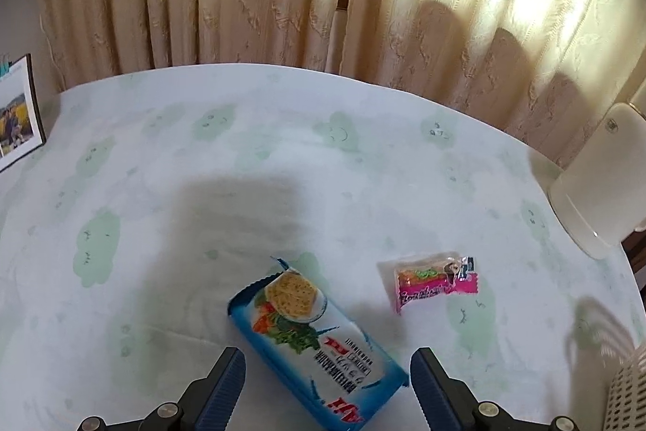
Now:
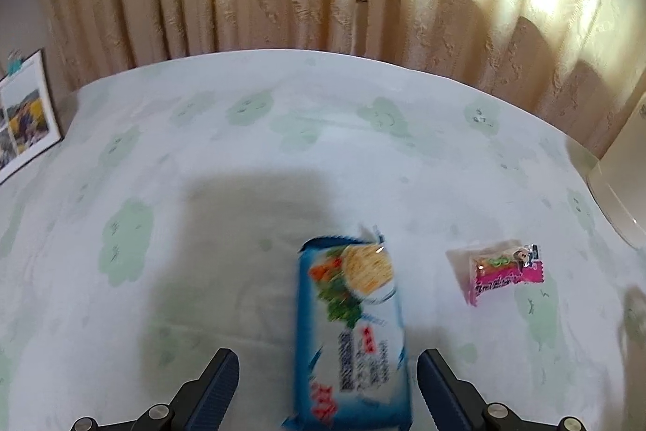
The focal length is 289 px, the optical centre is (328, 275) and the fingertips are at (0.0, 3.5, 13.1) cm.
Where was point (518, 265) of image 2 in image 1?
[448, 277]
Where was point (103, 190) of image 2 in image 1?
[79, 198]
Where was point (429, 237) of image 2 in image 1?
[363, 250]
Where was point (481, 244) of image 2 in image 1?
[415, 256]
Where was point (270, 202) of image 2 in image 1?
[221, 216]
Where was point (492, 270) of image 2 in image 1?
[418, 282]
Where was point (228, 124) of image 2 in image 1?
[192, 139]
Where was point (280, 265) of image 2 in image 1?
[225, 274]
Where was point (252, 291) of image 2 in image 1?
[199, 296]
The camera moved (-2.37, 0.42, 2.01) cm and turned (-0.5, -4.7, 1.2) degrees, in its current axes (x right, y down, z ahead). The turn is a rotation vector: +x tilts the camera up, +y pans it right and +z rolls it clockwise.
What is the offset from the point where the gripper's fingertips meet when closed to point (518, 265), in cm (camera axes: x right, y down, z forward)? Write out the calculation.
Match in image 1: (448, 277)
Lens distortion: too large to triangulate
Depth ≈ 14.6 cm
Right of the camera ≈ 11.5 cm
Down from the camera ≈ -0.6 cm
Offset = (right, down, depth) − fingertips = (11.5, -0.6, 14.6) − (0.0, 3.5, 13.1) = (11.5, -4.1, 1.5) cm
Is that point where the fingertips would close? no
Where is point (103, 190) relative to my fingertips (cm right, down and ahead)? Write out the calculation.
Match in image 1: (79, 198)
Lens distortion: noticeable, but triangulation still works here
Corrected for the turn = (79, 198) rotated by (0.5, 4.7, -1.2) degrees = (116, 205)
Disparity in y = 205 − 190 = 15 px
Pixels from centre = 205 − 275 = -70 px
Depth = (focal length × move down − pixels from centre × move ahead) / disparity = (289 × 0.42 − (-70) × 2.01) / 15 = (121.38 − (-140.7)) / 15 = 262.08 / 15 = 17.5 cm
Right of the camera ≈ -18.3 cm
Down from the camera ≈ -6.9 cm
Offset = (right, down, depth) − fingertips = (-18.3, -6.9, 17.5) − (0.0, 3.5, 13.1) = (-18.3, -10.4, 4.4) cm
Is that point where the fingertips would close? no
